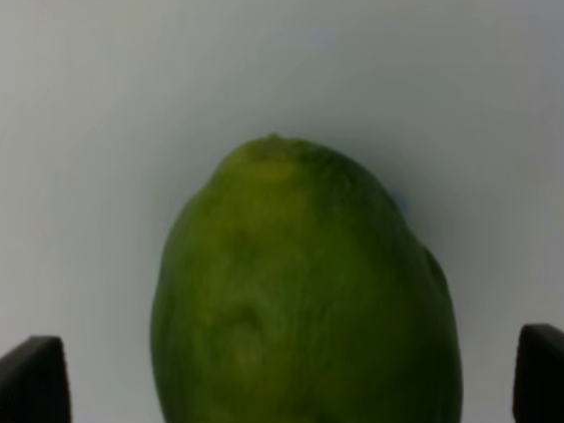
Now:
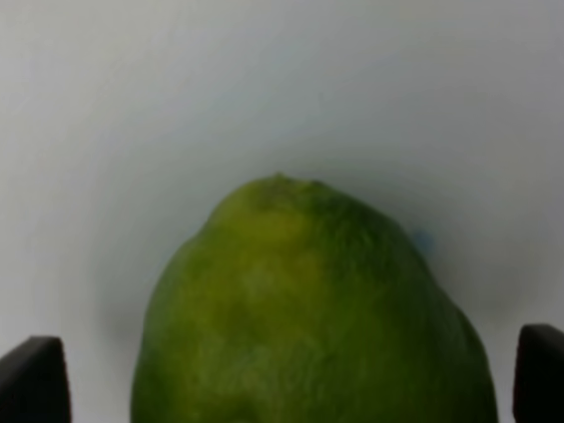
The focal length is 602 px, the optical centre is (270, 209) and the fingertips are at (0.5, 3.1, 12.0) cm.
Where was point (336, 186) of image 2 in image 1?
[320, 142]
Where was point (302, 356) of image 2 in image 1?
[293, 267]
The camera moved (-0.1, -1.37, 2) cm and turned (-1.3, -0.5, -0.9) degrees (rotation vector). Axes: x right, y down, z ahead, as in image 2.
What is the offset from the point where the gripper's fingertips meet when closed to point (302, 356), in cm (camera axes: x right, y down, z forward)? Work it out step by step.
Same point in image 1: (293, 267)
Lens distortion: small
Without the rotation = (293, 267) rotated by (1.3, 0.5, 0.9) degrees = (297, 254)
Disparity in y = 254 - 356 = -102 px
Pixels from centre = 254 - 209 = 45 px
Depth = (focal length * move down - pixels from centre * move ahead) / disparity = (602 * (-1.37) - 45 * 2) / (-102) = (-824.74 - 90) / (-102) = -914.74 / (-102) = 9.0 cm
Right of the camera = (x - centre x) * depth / focal length = (302 - 270) * 9.0 / 602 = 0.5 cm
Down from the camera = (y - centre y) * depth / focal length = (356 - 209) * 9.0 / 602 = 2.2 cm
Offset = (right, down, depth) - fingertips = (0.5, 2.2, 9.0) - (0.5, 3.1, 12.0) = (0.0, -0.9, -3.0) cm
Between the fingers? no
